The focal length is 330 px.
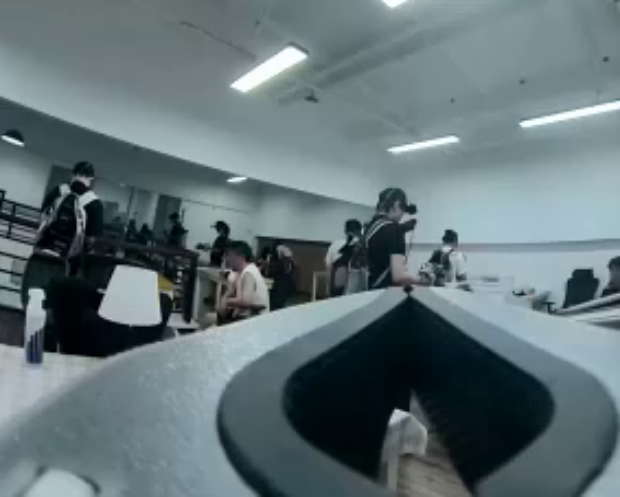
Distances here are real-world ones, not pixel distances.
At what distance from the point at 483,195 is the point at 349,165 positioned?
241.9 cm

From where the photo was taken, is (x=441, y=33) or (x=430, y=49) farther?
(x=430, y=49)

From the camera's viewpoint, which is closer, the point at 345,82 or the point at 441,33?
the point at 441,33

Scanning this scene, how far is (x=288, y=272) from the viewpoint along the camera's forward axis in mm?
3411

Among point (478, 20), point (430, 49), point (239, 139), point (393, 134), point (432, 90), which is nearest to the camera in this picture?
point (478, 20)

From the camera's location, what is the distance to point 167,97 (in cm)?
396.6

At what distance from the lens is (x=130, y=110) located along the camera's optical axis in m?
3.736

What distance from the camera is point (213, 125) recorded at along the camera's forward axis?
4.383 m

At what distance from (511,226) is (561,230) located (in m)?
0.788

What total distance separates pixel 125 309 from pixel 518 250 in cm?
497.8

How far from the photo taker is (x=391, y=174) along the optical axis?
6374 millimetres

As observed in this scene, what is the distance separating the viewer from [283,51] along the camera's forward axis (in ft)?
7.942

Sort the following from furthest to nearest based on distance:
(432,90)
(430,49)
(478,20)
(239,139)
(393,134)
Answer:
1. (393,134)
2. (239,139)
3. (432,90)
4. (430,49)
5. (478,20)

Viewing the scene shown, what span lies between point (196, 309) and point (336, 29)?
4161mm

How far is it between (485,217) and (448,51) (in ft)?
9.662

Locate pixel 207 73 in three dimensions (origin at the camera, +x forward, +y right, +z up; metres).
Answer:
(4.185, -1.527, 2.257)

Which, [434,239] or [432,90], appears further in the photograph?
[434,239]

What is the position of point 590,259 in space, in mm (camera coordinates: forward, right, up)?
(3666, 3760, -446)

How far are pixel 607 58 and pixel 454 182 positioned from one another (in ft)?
10.805

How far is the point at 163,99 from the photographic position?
12.923 ft

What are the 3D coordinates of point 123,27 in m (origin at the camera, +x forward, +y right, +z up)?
(3.439, -2.494, 2.445)

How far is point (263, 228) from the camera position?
7.265 metres

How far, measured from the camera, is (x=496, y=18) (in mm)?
2159
